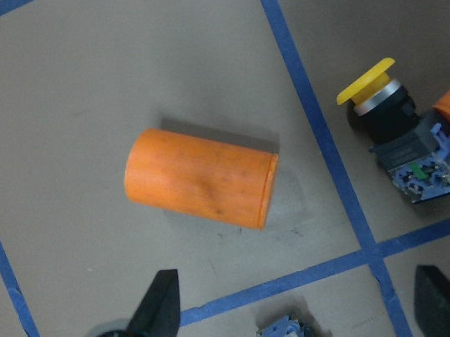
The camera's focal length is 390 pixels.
Give the along-axis distance from the fingertip plane to the plain orange cylinder at x=219, y=182. Measure in centimetres. Tell me briefly.

Something like 5.3 centimeters.

The plain orange cylinder at x=219, y=182, left of the hand or right of it? Tell me briefly.

From what I can see, left.

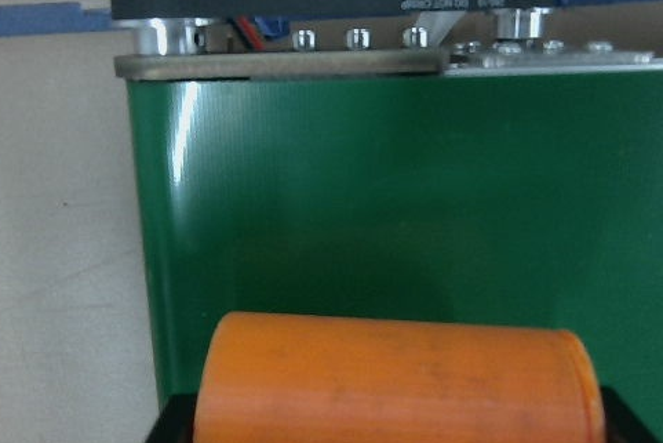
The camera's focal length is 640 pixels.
The plain orange cylinder at x=324, y=410, left of the hand or right of it? Tell me briefly.

From what I can see, left.

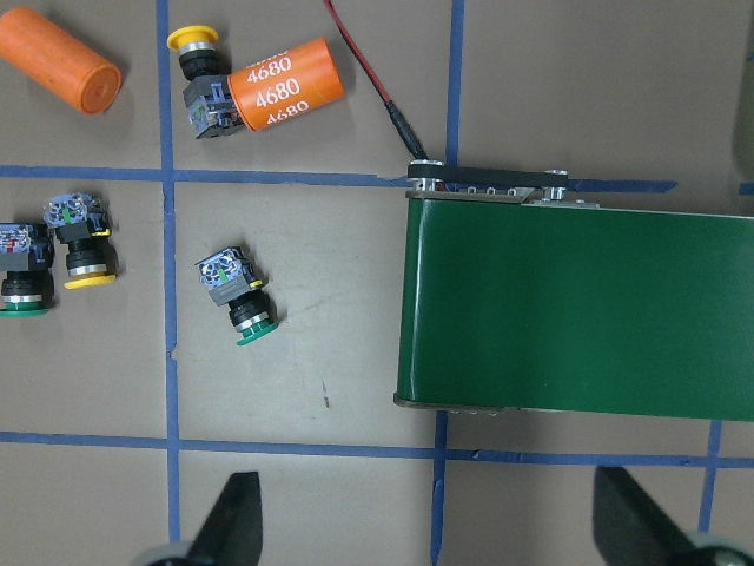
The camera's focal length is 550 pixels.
The plain orange cylinder at x=35, y=46, left of the hand or right of it? Tell me briefly.

From what I can see, left.

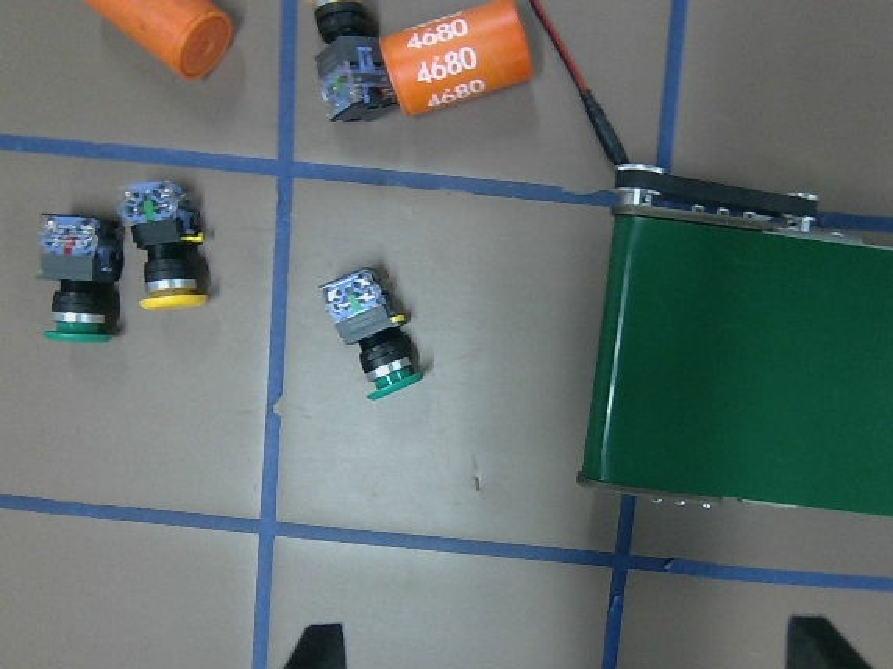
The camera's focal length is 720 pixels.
The plain orange cylinder at x=185, y=31, left of the hand or right of it? Tell me briefly.

From what I can see, left.

